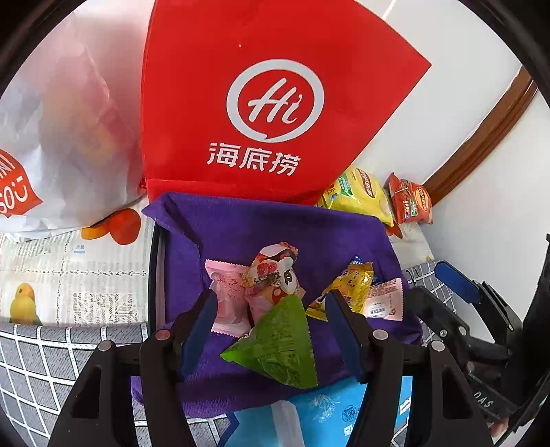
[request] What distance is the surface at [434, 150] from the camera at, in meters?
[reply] 0.384 m
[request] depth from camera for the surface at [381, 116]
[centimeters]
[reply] 16.5 cm
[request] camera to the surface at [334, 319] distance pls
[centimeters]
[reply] 10.1 cm
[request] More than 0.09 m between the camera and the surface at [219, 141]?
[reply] yes
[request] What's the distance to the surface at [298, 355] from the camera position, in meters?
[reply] 0.131 m
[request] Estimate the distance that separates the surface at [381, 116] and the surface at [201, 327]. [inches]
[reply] 9.1 in
